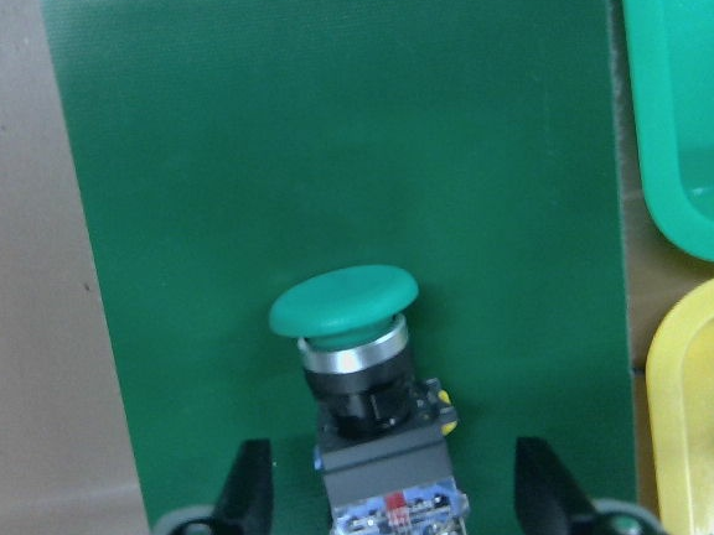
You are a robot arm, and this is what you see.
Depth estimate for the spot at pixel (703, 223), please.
About 208 mm.
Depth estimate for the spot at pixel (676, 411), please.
About 223 mm.
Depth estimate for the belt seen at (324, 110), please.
About 152 mm.
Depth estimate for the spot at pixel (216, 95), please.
About 149 mm.
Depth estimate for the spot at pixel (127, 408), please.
About 162 mm.
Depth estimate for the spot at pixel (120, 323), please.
About 157 mm.
